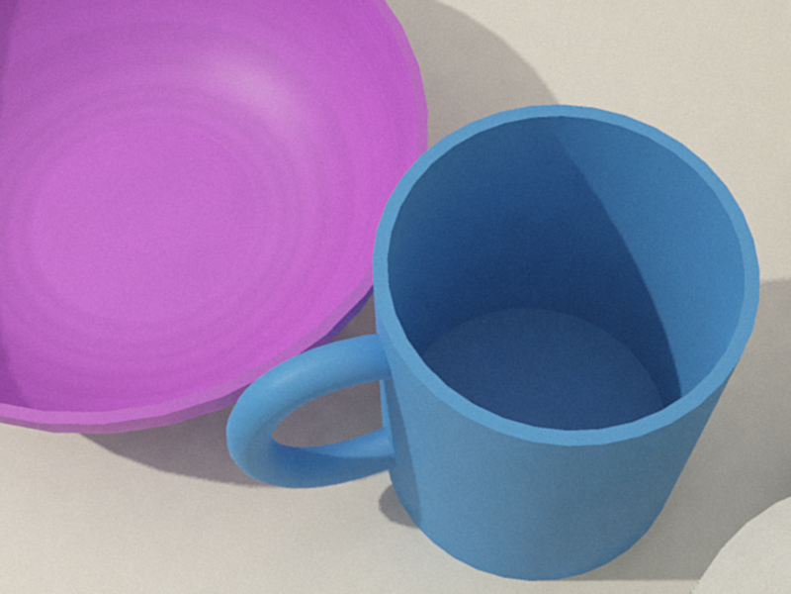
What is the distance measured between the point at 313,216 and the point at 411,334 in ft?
0.185

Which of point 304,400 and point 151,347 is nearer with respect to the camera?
point 304,400

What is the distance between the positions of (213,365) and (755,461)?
144 millimetres

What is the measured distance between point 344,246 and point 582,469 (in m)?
0.121

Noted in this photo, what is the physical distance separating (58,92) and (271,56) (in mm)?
64

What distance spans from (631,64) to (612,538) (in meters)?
0.159

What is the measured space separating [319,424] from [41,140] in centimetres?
12.1

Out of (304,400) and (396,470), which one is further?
(396,470)

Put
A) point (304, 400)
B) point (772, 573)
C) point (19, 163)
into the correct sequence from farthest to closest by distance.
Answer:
point (19, 163) → point (304, 400) → point (772, 573)

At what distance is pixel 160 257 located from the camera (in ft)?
1.236

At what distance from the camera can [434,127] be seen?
1.312 feet

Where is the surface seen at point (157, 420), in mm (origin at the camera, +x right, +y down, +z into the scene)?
(-55, 28, 310)

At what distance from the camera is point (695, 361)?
1.036ft

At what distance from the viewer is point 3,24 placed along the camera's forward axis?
1.275ft

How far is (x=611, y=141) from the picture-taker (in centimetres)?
29.0

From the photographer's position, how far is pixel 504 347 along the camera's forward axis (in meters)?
0.362

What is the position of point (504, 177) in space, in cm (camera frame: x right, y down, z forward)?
(2.5, -2.7, 30.6)

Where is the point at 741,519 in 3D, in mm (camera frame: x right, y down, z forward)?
(88, 57, 344)

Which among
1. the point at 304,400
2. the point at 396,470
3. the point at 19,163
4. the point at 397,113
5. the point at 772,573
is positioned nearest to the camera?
the point at 772,573

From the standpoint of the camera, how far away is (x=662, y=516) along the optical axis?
1.131 feet

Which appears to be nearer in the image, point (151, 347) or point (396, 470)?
point (396, 470)

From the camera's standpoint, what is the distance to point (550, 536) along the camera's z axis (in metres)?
0.304

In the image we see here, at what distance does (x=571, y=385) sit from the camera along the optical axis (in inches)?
14.06
